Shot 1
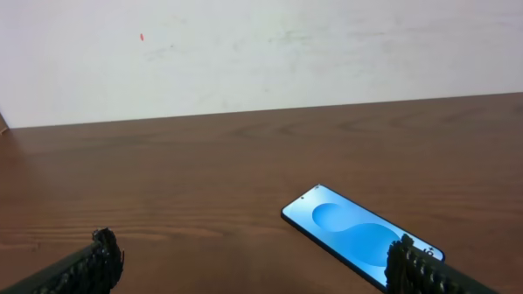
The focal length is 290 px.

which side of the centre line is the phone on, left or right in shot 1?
right
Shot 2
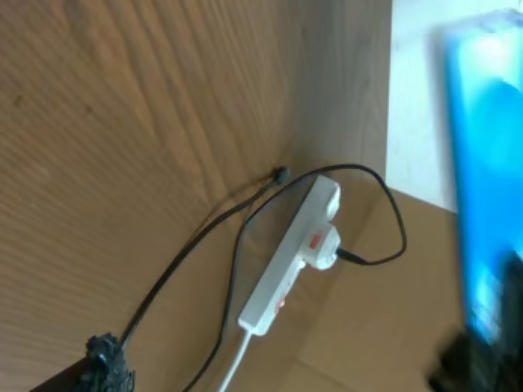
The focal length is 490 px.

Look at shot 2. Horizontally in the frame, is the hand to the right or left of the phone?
left
